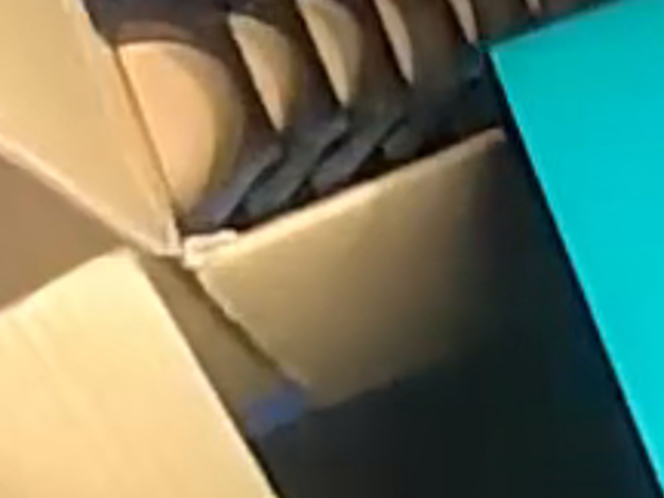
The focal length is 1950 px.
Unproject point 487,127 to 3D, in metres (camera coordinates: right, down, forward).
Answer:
(0.047, -0.037, 0.599)

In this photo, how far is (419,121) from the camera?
2.025ft

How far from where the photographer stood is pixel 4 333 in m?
0.603

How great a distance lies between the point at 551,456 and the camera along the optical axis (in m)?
0.949

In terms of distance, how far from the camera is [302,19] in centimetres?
64.8

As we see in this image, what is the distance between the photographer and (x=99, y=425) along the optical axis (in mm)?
633

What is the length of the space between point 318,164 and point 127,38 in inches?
3.18

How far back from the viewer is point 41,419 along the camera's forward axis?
622mm

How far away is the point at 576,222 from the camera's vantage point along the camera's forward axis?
53.2cm

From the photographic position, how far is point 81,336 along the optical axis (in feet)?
2.022

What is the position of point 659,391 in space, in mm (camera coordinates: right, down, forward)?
(87, 39, 519)

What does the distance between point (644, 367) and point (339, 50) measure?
6.99 inches

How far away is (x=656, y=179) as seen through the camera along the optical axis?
20.76 inches

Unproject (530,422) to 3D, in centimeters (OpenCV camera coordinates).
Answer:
(9.5, 8.4, 93.7)
